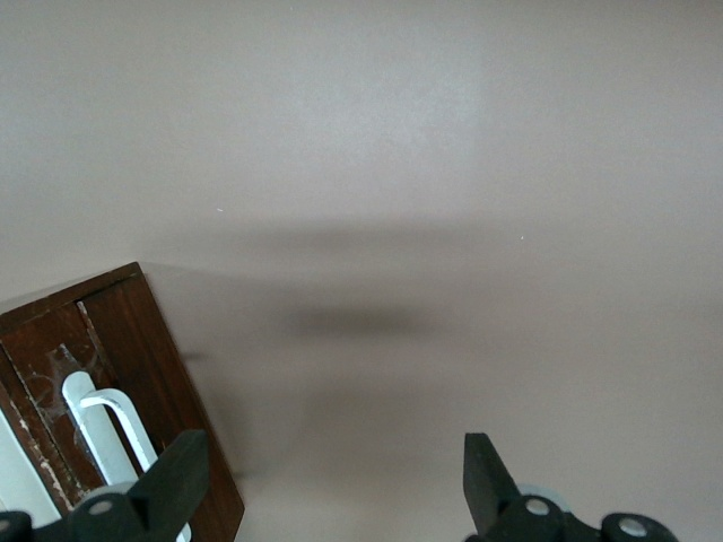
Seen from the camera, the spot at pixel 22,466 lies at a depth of 0.305 m.
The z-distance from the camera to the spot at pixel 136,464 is 0.386 m.
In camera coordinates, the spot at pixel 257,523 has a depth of 0.588 m.
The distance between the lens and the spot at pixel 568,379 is 0.521 m.
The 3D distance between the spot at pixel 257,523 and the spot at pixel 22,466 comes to 0.359 m.
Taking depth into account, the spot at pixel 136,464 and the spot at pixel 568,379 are 0.468 m apart.
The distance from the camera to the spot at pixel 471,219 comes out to 0.470 m.
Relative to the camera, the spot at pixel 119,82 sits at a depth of 0.437 m.
